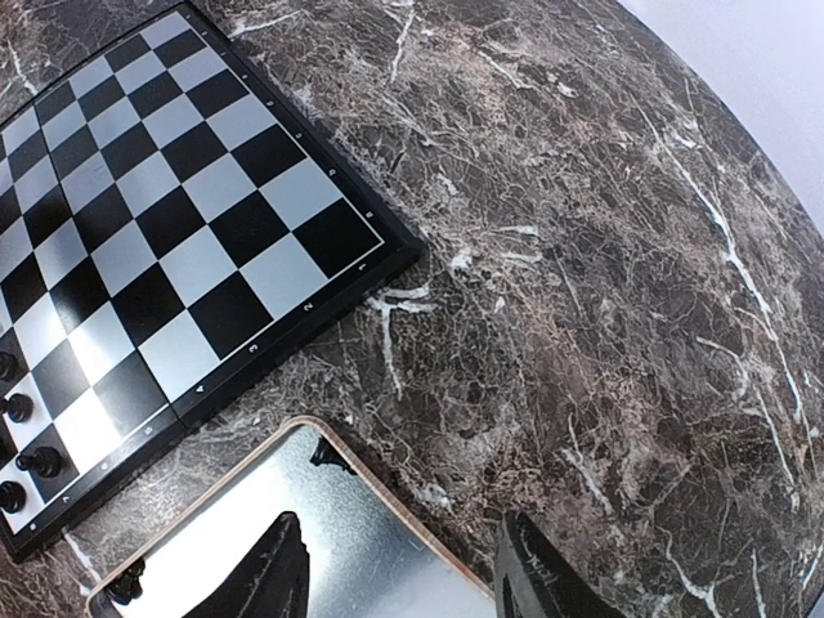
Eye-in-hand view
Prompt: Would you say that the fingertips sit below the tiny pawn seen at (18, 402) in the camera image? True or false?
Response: True

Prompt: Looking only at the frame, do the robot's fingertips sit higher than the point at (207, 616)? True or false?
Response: True

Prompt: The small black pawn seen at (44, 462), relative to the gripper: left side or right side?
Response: Left

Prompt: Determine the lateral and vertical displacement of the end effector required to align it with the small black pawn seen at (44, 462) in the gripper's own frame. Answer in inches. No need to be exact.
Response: Left 7 inches, down 2 inches

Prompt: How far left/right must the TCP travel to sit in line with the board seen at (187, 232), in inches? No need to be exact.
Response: Left 4 inches

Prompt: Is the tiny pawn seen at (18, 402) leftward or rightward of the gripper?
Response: Left

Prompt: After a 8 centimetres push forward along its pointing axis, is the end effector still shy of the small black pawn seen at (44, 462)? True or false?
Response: False

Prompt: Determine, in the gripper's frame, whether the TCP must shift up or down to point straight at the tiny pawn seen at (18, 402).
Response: Down

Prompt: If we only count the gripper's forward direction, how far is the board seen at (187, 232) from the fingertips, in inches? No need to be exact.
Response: Around 5 inches

